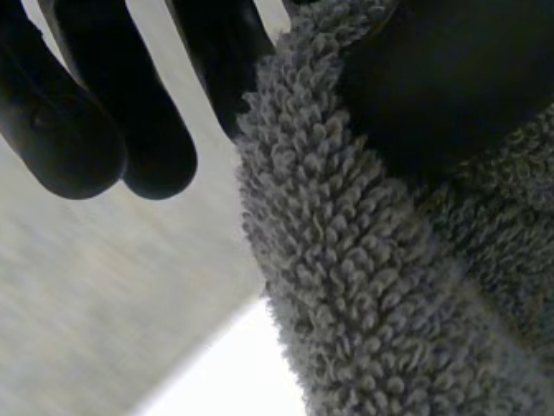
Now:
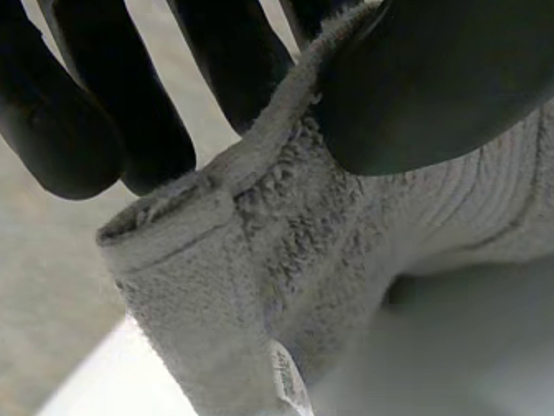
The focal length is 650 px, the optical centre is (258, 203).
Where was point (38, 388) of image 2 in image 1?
out of view
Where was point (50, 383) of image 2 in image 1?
out of view
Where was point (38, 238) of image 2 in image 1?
out of view
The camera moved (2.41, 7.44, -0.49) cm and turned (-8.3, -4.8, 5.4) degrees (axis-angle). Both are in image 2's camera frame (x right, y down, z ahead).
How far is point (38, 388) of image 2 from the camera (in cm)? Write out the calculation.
Match in image 1: out of view, so can't triangulate
Depth by eye ≈ 65.1 cm
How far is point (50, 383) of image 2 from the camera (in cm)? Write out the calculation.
Match in image 1: out of view, so can't triangulate
Depth by eye ≈ 65.3 cm
